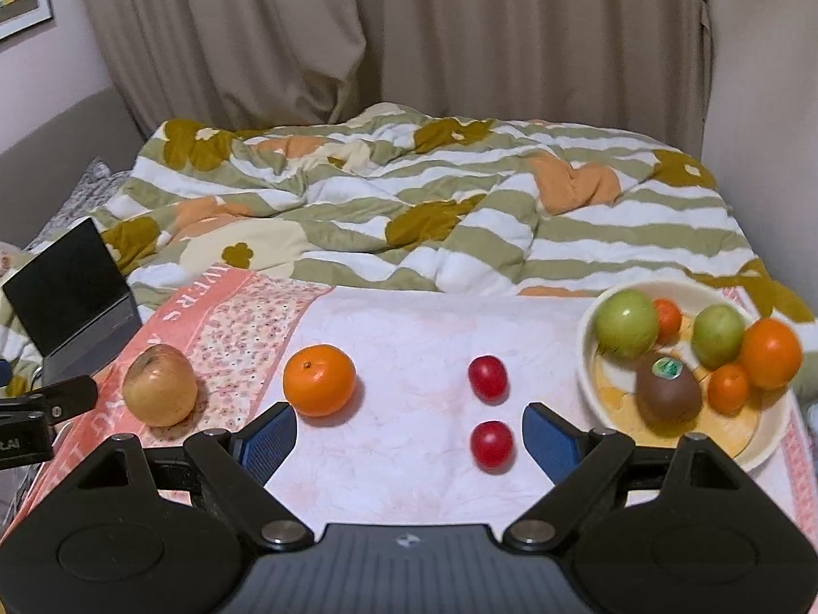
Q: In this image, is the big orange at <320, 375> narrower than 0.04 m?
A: no
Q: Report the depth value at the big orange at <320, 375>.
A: 12.3 in
